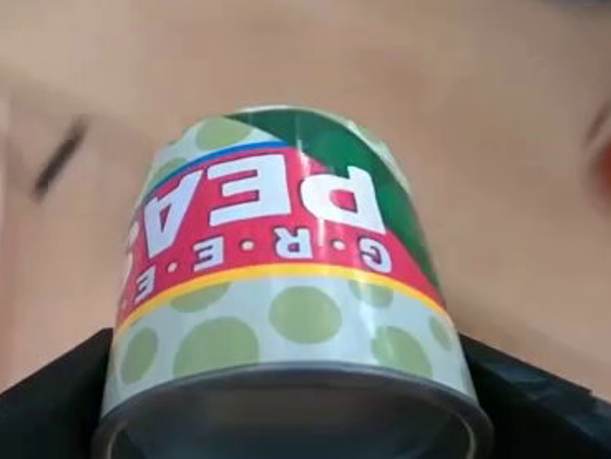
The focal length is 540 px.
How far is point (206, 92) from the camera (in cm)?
20.0
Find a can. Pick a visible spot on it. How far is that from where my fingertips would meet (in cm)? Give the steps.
Where the fingertips would meet: at (282, 348), depth ≈ 10.9 cm
Can: at (294, 418), depth ≈ 10.6 cm
Ahead = object depth - fingertip depth = 10.6 - 10.9 = -0.3 cm
Right of the fingertips ≈ 0.2 cm
Down from the fingertips ≈ 1.4 cm
Distance = √(ahead² + right² + down²) = √((-0.3)² + 0.2² + 1.4²) = 1.4 cm
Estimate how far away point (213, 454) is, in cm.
10.5
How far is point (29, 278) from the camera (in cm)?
33.4
